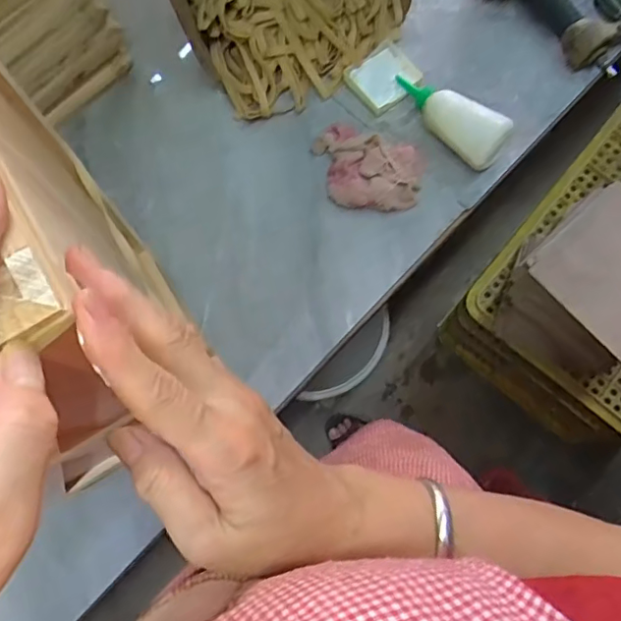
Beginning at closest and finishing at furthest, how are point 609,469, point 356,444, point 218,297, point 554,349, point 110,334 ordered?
point 110,334 < point 356,444 < point 218,297 < point 554,349 < point 609,469

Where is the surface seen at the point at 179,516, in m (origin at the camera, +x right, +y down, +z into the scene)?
(-0.056, 0.089, 0.250)

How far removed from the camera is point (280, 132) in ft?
2.317

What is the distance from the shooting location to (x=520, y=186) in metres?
1.365

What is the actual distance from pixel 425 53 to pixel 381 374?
0.738 m

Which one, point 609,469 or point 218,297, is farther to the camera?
point 609,469

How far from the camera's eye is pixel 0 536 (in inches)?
6.92

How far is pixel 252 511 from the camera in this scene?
0.804 ft

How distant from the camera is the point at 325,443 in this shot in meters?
1.236

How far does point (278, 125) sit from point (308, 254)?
174mm

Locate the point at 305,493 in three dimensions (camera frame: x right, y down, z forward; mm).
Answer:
(-2, 84, 263)

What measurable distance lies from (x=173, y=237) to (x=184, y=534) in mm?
482

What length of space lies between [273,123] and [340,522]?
0.553 metres

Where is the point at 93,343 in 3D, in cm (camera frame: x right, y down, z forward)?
(-7.7, 1.2, 20.9)

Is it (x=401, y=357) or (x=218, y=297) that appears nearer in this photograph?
(x=218, y=297)

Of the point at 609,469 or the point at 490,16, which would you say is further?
the point at 609,469

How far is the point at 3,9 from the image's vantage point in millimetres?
567

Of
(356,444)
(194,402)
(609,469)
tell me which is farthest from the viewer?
(609,469)

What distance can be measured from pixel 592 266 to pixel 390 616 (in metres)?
0.664

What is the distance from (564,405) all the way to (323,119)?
0.725 metres

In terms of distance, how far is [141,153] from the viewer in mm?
719

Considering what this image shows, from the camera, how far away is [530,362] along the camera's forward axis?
100.5 cm

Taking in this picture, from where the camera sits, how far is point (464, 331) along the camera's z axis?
44.46 inches
